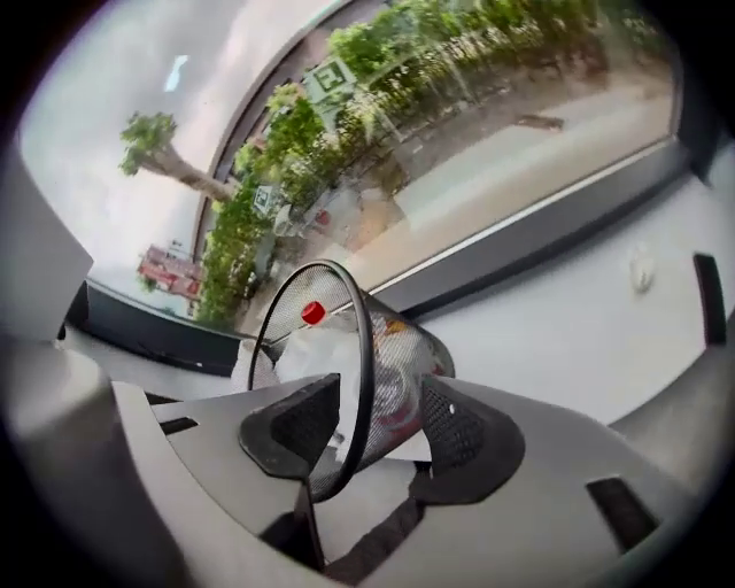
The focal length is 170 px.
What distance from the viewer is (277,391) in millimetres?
68

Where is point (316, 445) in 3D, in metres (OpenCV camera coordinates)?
(-0.028, 0.080, 0.071)

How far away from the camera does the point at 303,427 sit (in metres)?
0.064

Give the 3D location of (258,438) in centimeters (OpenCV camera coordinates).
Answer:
(-3.6, 4.8, 4.0)

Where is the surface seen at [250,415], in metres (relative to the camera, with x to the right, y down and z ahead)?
(-0.045, 0.046, 0.049)

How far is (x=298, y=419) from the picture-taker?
0.200 ft

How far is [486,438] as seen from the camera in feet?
0.150

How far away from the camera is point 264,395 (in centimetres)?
6.2

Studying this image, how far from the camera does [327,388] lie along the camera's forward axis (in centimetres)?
8.5

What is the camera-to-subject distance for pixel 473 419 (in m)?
0.055

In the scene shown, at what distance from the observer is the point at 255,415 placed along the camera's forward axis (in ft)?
0.163

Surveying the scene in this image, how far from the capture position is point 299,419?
0.061 meters
